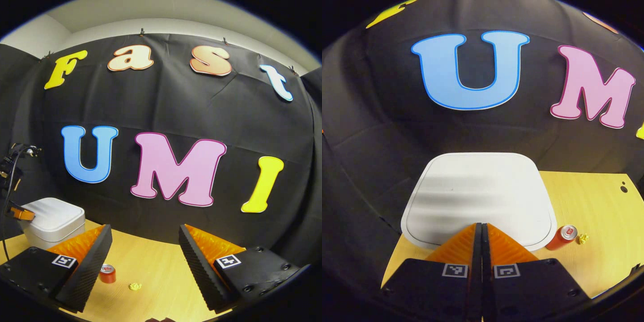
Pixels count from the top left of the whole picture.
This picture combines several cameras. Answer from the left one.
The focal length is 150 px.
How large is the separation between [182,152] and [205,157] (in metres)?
0.090

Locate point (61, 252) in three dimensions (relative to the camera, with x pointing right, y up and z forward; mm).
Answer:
(-75, -81, 67)

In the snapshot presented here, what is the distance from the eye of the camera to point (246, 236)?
0.544 m

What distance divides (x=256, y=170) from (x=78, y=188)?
0.862m

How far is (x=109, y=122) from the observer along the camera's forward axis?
1.864ft

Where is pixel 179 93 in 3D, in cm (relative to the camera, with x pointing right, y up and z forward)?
(8.4, 31.4, 51.8)

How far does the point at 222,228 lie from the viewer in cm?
55.9

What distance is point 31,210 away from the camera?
277 millimetres

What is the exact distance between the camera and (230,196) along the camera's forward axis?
20.76 inches

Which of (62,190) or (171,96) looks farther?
(62,190)

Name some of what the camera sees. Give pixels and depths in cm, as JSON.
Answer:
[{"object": "bin", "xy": [51, 222], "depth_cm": 26.5}]

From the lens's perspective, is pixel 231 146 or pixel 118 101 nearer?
pixel 231 146

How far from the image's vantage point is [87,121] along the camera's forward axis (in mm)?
577

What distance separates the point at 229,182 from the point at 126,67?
75.5cm

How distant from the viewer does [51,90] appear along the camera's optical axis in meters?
0.589

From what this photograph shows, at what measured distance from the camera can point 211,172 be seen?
1.715ft

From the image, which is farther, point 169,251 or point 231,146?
point 169,251

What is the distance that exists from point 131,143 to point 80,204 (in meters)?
0.496
